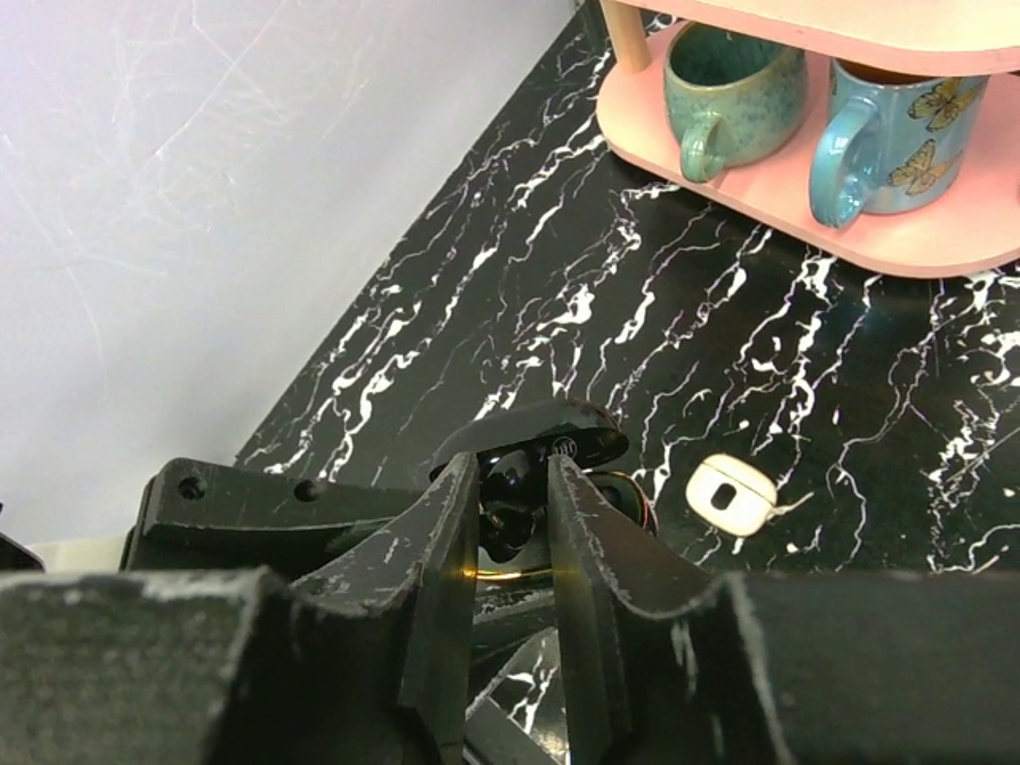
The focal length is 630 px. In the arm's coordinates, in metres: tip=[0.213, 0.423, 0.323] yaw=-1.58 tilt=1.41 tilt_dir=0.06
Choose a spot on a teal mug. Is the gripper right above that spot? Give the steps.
Teal mug: at (735, 86)
Spot straight below the gripper: (518, 478)
Offset right in the image ≈ 0.091 m
Offset up in the image ≈ 0.337 m
Image right, in the arm's axes = (cos(yaw), sin(yaw)) = (cos(-1.58), sin(-1.58)) = (-0.009, -1.000)
Image up, in the arm's axes = (-sin(yaw), cos(yaw)) = (1.000, -0.009)
Move = offset right * image right + offset up * image up = 0.091 * (-0.009, -1.000) + 0.337 * (1.000, -0.009) = (0.336, -0.094) m
Goal = tip + move = (0.213, 0.423) + (0.336, -0.094) = (0.549, 0.329) m
Length of the move = sqrt(0.336^2 + (-0.094)^2) = 0.349 m
Lined up (within 0.02 m)? 0.349 >= 0.02, so no
